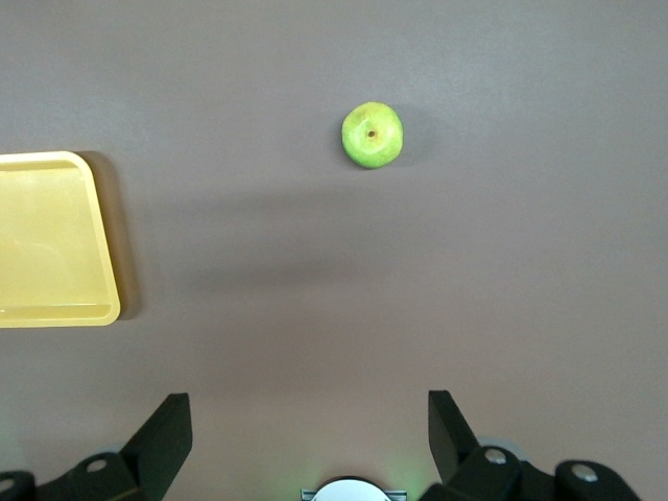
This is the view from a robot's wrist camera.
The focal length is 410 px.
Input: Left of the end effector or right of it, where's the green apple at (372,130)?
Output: right
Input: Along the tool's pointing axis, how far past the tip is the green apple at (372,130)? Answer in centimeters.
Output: about 33.9 cm
